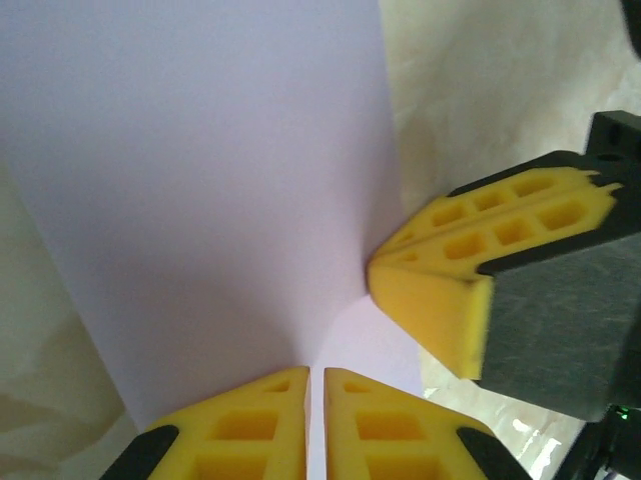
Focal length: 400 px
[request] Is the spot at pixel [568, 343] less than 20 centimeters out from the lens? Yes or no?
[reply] Yes.
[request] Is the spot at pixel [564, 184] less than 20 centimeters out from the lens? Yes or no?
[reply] Yes.
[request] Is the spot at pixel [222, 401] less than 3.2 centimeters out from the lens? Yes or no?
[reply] No.
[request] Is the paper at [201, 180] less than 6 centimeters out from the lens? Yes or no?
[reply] No.
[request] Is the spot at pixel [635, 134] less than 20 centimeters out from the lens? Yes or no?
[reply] Yes.
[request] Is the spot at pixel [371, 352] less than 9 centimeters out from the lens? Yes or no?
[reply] No.
